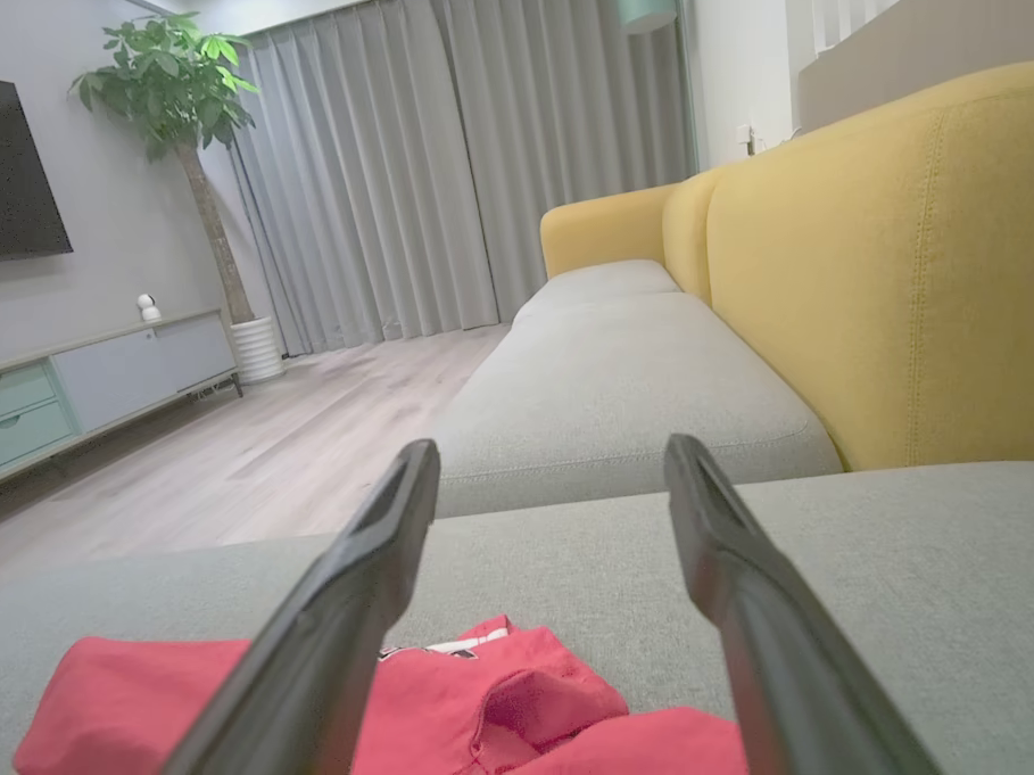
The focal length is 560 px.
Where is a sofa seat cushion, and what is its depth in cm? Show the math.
Position in the image: (621, 372)
Opposite edges: (440, 417), (780, 379)
Size in pixels = √((780 - 440)² + (417 - 379)²) = 342 px
Real size ≈ 50.6 cm
Distance = focal length · real size / size in pixels = 560 · 50.6 / 342 = 82.9 cm
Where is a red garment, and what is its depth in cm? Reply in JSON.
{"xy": [490, 708], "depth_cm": 23.0}
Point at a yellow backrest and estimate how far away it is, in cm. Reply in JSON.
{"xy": [970, 247], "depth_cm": 48.9}
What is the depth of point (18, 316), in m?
2.293
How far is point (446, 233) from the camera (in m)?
3.829
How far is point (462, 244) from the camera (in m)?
3.846
